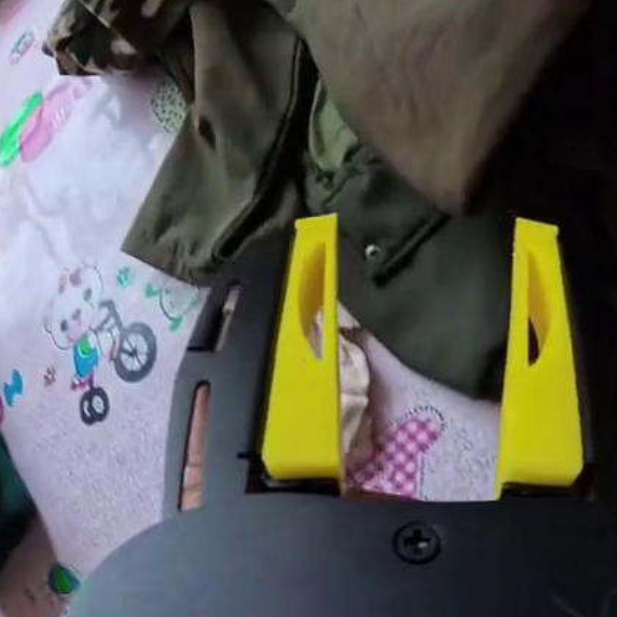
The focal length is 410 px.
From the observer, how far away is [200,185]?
309 mm

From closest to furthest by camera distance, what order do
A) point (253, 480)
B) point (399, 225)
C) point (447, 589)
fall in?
point (447, 589)
point (253, 480)
point (399, 225)

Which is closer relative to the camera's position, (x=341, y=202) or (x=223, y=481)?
(x=223, y=481)

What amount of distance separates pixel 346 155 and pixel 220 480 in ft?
0.72

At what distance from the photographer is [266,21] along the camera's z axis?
288mm

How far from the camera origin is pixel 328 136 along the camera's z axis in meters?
0.26

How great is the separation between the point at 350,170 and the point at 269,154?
6.5 cm

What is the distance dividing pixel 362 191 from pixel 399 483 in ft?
0.60

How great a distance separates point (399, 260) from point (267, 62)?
0.19 meters

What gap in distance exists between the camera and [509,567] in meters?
0.05

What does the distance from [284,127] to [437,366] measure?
189 millimetres

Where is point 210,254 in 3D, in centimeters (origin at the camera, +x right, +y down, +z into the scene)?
(-7.1, -3.6, 29.6)

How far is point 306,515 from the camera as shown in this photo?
0.06m

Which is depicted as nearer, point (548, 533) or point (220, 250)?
point (548, 533)

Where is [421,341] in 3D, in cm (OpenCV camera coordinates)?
(6.5, 2.0, 23.9)

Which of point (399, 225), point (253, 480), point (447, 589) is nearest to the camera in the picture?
point (447, 589)

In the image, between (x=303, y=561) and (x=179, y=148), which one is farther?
(x=179, y=148)

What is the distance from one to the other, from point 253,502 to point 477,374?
0.19 m

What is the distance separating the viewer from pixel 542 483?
61 mm

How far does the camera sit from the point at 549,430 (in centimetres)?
6.6

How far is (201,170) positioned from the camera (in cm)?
30.8

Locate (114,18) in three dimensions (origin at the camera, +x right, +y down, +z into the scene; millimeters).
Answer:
(-195, -249, 307)

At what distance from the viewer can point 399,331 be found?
0.811ft
